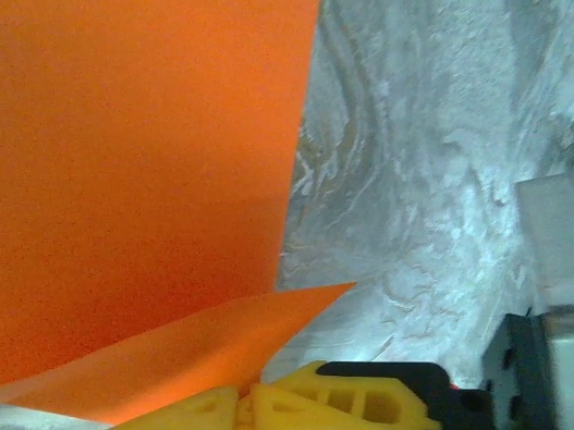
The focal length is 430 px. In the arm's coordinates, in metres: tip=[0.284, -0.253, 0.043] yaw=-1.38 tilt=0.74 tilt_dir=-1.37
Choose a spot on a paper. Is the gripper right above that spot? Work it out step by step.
Paper: pixel (89, 171)
Spot straight below the gripper: (174, 351)
Gap right in the picture ≈ -0.015 m
Gap up in the picture ≈ 0.050 m
Picture right, in the arm's axes = (cos(yaw), sin(yaw)) = (cos(-1.38), sin(-1.38)) = (0.190, -0.982)
Picture up, in the arm's axes = (-sin(yaw), cos(yaw)) = (0.982, 0.190)
Move = gap right × picture right + gap up × picture up = -0.015 × (0.190, -0.982) + 0.050 × (0.982, 0.190) = (0.046, 0.024) m
Goal = tip + move = (0.284, -0.253) + (0.046, 0.024) = (0.330, -0.229) m
Length of the move = √(0.046² + 0.024²) = 0.052 m
Lined up (within 0.02 m)? 0.052 ≥ 0.02, so no
